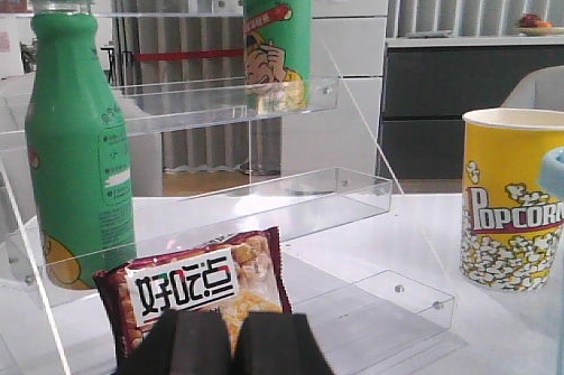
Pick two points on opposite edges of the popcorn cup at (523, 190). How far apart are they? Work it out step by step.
Physical size ≈ 19.6 cm
Edges: (518, 289), (528, 110)
Size in the image = √((528 − 518)² + (289 − 110)²) = 179 px
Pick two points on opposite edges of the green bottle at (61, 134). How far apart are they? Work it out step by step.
Physical size ≈ 6.3 cm
Edges: (27, 139), (125, 127)
Size in the image = √((125 − 27)² + (139 − 127)²) = 99 px
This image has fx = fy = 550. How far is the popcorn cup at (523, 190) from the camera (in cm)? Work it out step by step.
Depth = focal length × physical size ÷ size in the image = 550 × 19.6 ÷ 179 = 60.2 cm
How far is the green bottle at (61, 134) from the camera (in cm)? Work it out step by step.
Depth = focal length × physical size ÷ size in the image = 550 × 6.3 ÷ 99 = 35.0 cm
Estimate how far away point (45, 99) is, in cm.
35.1
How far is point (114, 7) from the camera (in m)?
0.50
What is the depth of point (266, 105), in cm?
52.2
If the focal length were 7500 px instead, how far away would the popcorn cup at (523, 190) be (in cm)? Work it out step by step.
Depth = focal length × physical size ÷ size in the image = 7500 × 19.6 ÷ 179 = 821.2 cm
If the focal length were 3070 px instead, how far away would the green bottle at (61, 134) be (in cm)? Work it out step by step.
Depth = focal length × physical size ÷ size in the image = 3070 × 6.3 ÷ 99 = 195.4 cm
